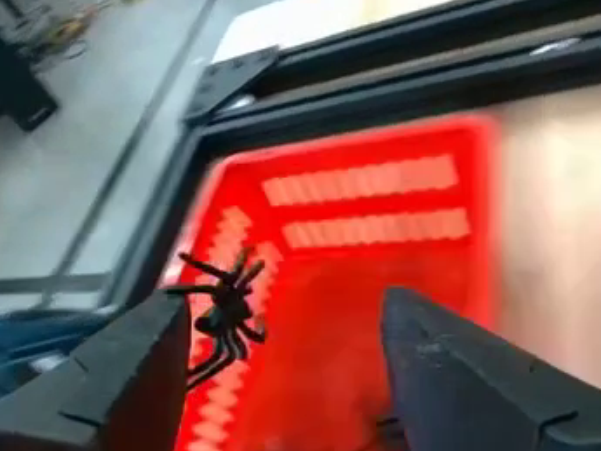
1. How far is the red basket located at x=359, y=209 from the end effector fingertips?
A. 13 cm B. 9 cm C. 6 cm
A
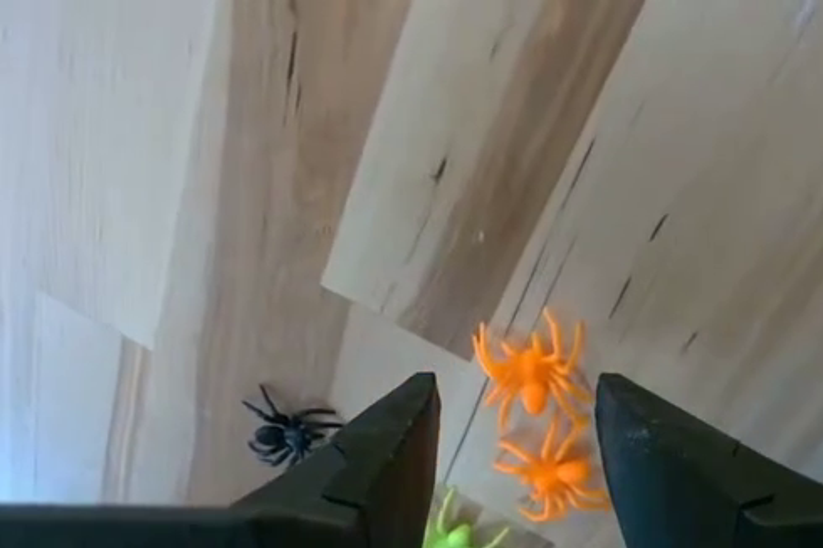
2. How far is the small black spider located at x=289, y=434 from the end effector fingertips?
A. 8 cm B. 17 cm C. 33 cm D. 66 cm
A
